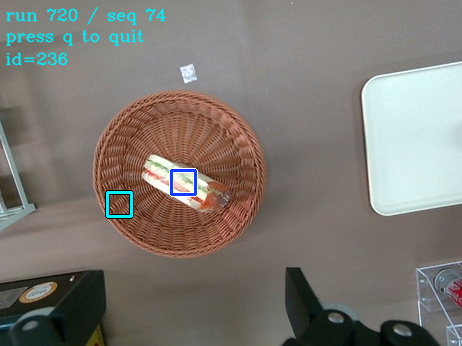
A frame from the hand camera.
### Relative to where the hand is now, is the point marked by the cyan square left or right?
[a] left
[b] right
[a] left

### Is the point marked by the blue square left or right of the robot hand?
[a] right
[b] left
[b] left

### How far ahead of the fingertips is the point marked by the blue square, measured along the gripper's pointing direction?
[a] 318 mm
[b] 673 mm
[a] 318 mm

